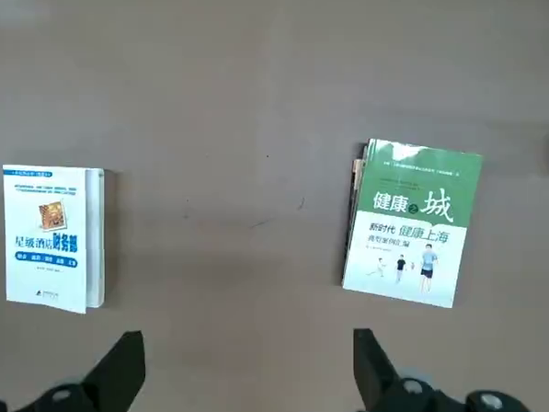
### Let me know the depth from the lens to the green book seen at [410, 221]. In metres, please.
0.560m

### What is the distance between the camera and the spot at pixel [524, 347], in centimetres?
60.2cm

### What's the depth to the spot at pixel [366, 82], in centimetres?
57.8cm

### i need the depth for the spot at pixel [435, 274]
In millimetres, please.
567mm

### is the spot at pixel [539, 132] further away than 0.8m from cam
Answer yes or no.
no

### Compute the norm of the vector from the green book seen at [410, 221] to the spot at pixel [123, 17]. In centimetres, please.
57.5cm

